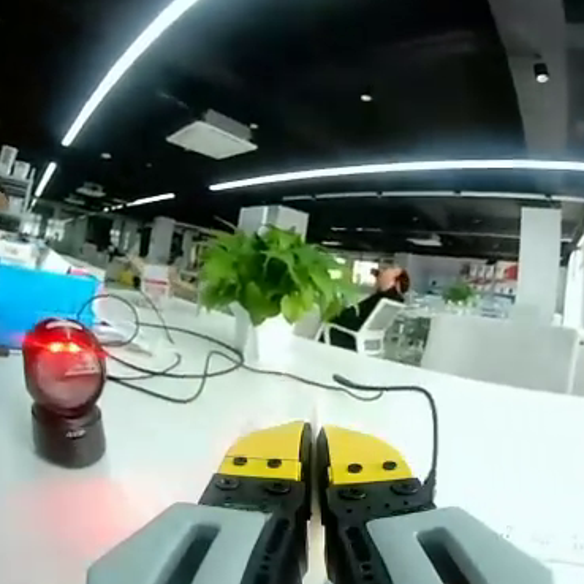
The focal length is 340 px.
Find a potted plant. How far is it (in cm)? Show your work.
Position in the image: (266, 276)
Edges: (231, 232), (300, 318)
Size in pixels = √((300 - 231)² + (318 - 232)²) = 110 px
True size ≈ 23.7 cm
Distance from the camera = focal length · true size / size in pixels = 340 · 23.7 / 110 = 73.3 cm
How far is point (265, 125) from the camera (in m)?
3.681
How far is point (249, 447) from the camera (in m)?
0.084
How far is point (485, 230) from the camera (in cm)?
510.9
